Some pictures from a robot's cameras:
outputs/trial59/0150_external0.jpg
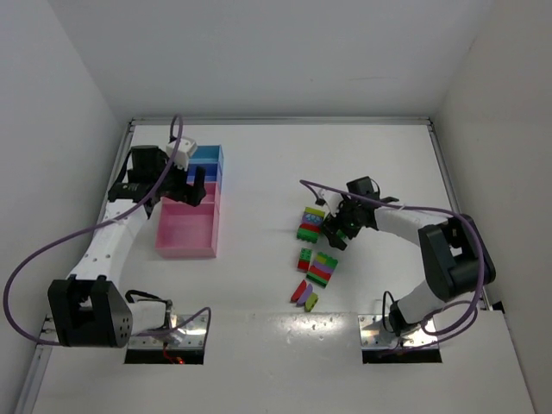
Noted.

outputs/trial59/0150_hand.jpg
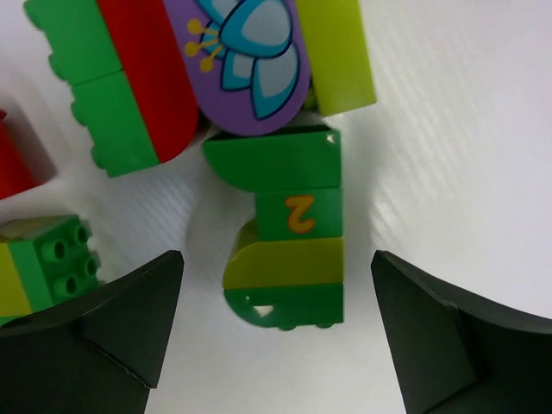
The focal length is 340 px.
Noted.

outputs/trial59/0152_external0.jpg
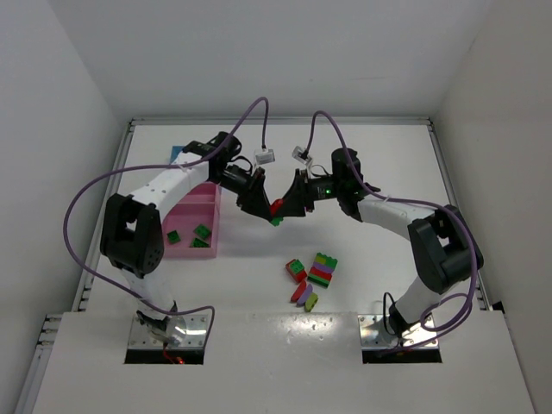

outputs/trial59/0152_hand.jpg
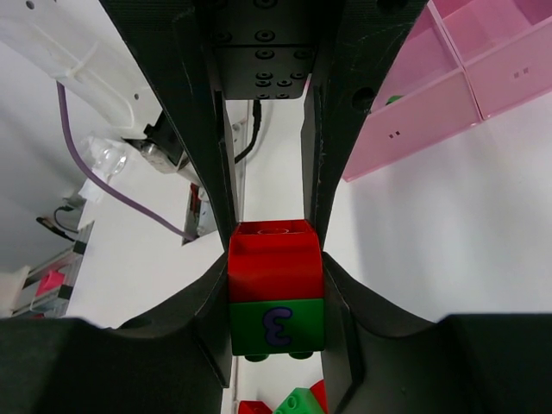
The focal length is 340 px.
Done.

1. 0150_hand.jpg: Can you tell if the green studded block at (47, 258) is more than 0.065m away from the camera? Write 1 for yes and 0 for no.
1
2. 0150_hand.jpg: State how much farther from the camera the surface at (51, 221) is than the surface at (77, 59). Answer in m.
roughly 0.042m
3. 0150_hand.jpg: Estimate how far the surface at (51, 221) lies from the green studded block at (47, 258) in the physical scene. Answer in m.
roughly 0.023m
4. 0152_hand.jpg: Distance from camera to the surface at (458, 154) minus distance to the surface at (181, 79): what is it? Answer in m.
roughly 0.219m
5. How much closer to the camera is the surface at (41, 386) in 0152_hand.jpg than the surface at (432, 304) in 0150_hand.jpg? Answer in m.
0.061m
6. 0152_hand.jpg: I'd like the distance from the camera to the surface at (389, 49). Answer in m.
roughly 0.100m
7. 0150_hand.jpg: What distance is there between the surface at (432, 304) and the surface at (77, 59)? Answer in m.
roughly 0.128m
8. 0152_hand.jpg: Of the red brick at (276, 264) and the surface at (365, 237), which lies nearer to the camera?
the red brick at (276, 264)
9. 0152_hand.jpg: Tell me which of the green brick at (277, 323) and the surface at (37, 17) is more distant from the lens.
the surface at (37, 17)
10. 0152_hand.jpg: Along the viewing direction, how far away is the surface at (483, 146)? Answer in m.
roughly 0.309m
